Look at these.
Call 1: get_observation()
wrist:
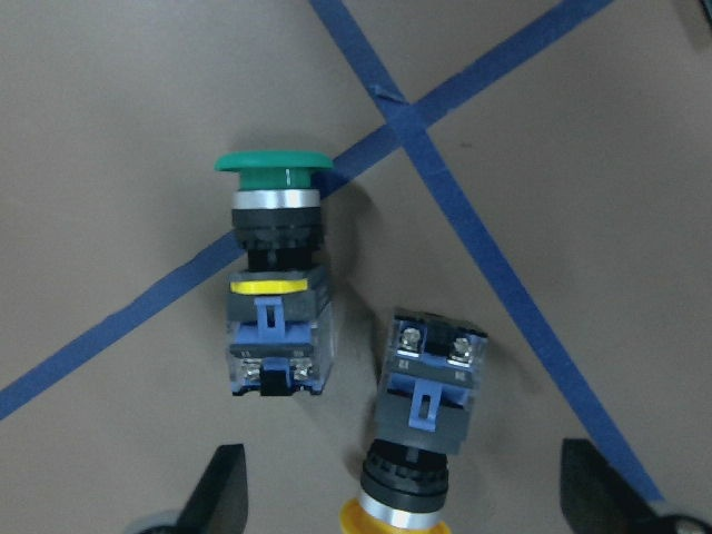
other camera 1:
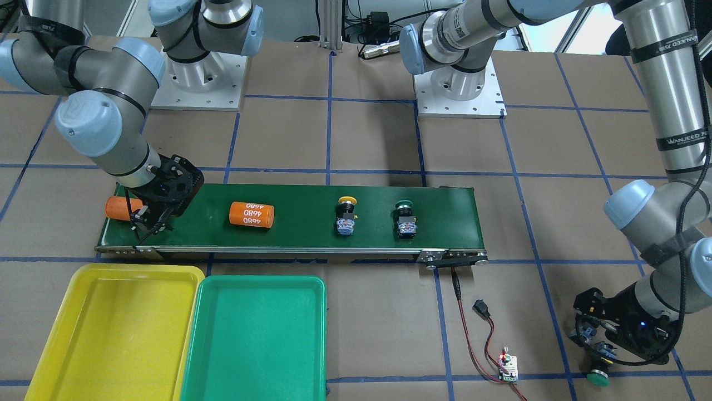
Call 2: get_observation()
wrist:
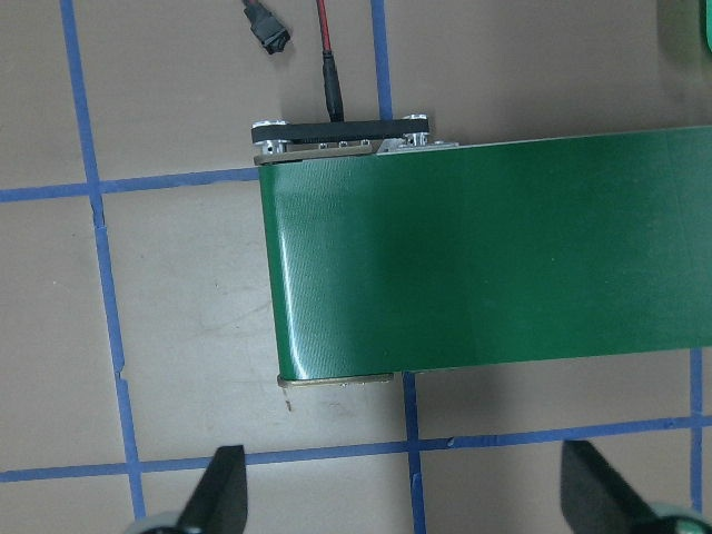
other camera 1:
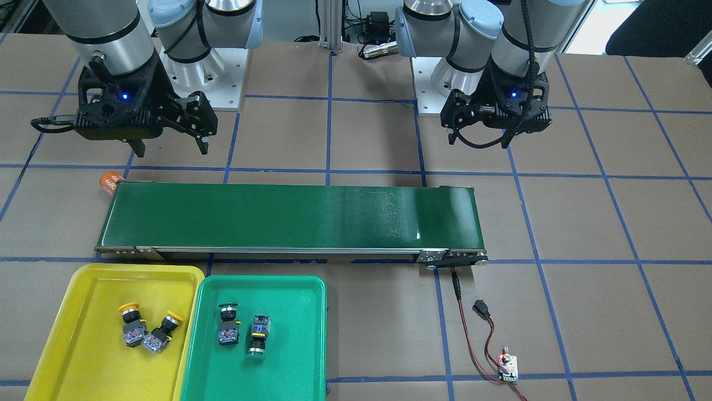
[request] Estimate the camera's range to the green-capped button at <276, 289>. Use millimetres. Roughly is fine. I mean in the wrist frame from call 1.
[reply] 157 mm
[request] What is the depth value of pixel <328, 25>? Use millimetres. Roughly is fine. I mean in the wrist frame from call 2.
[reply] 397 mm
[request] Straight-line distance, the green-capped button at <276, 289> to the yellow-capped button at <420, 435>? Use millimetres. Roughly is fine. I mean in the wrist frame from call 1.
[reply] 63 mm
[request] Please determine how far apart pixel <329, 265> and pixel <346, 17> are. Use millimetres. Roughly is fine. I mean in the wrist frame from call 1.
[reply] 89 mm
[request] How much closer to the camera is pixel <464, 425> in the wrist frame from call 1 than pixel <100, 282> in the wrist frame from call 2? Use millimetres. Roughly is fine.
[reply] 264 mm
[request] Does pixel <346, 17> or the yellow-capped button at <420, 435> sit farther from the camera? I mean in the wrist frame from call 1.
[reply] Pixel <346, 17>
